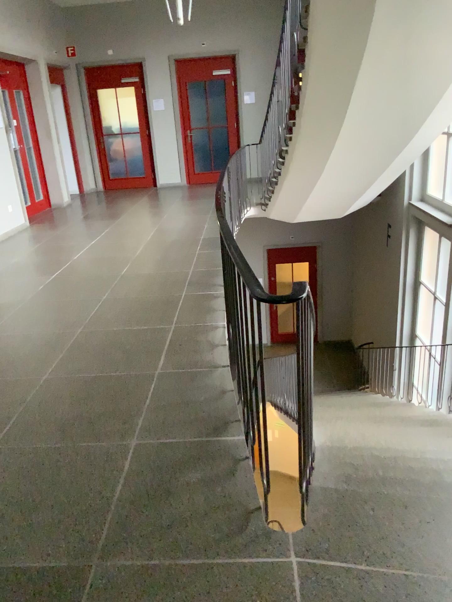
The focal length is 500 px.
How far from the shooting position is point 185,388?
2818 millimetres

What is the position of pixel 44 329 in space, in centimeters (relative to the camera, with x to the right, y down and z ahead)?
(-134, 26, 370)

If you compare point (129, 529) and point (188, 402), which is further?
point (188, 402)

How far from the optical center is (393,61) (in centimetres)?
370

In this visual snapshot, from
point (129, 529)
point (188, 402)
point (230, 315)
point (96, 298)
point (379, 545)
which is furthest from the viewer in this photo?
point (96, 298)

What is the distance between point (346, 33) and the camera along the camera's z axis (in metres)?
3.49

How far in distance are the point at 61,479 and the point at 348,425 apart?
118 inches

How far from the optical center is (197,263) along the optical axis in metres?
4.98

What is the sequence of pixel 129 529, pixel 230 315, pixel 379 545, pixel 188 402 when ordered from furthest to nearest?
pixel 188 402 > pixel 230 315 > pixel 129 529 > pixel 379 545

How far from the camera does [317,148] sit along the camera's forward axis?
498cm

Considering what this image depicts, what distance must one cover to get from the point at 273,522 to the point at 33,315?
2.82 metres

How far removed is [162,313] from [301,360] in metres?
2.23

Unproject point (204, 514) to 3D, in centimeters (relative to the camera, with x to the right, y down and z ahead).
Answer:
(-8, 85, 192)

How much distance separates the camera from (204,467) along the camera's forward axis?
7.13ft

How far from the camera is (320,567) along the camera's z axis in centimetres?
166

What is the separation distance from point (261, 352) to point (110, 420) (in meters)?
1.24

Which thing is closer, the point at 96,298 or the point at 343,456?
the point at 343,456

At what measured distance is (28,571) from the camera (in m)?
1.71

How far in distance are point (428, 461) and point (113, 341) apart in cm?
210

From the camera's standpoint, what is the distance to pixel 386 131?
474cm

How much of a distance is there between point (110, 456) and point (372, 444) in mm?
2110

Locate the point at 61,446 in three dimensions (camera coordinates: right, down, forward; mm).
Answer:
(-777, 724, 2371)

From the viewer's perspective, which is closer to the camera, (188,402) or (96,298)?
(188,402)
